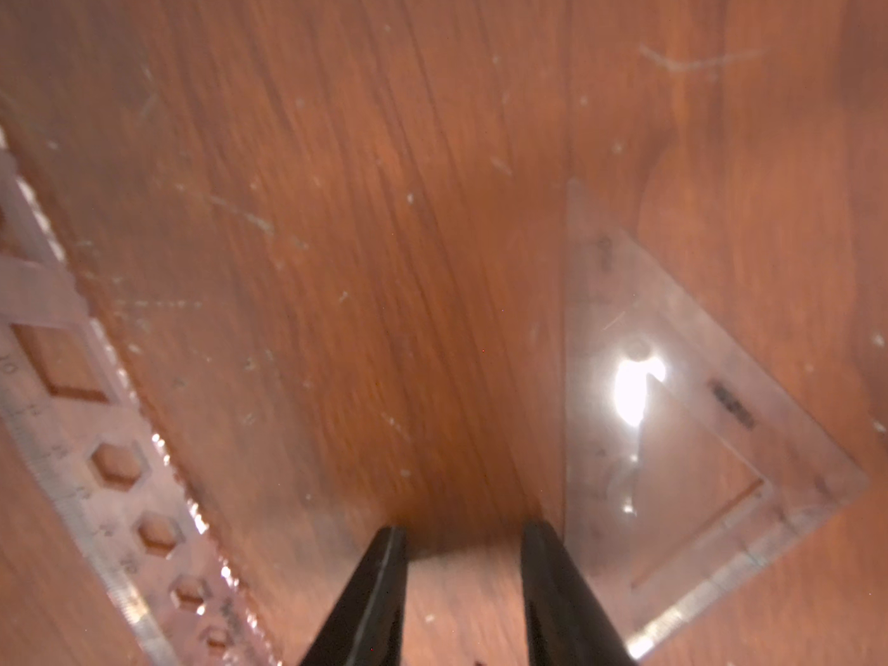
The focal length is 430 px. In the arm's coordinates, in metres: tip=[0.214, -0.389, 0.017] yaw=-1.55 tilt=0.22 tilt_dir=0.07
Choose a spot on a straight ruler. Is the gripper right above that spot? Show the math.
Straight ruler: pixel (20, 392)
Spot straight below the gripper: (470, 519)
Error right in the picture ≈ -0.101 m
Error up in the picture ≈ 0.028 m
Picture right, in the arm's axes = (cos(yaw), sin(yaw)) = (cos(-1.55), sin(-1.55)) = (0.021, -1.000)
Picture up, in the arm's axes = (-sin(yaw), cos(yaw)) = (1.000, 0.021)
Move = error right × picture right + error up × picture up = -0.101 × (0.021, -1.000) + 0.028 × (1.000, 0.021) = (0.026, 0.102) m
Target = tip + move = (0.214, -0.389) + (0.026, 0.102) = (0.240, -0.287) m
Length of the move = √(0.026² + 0.102²) = 0.105 m
Lined up (within 0.02 m)? 0.105 ≥ 0.02, so no
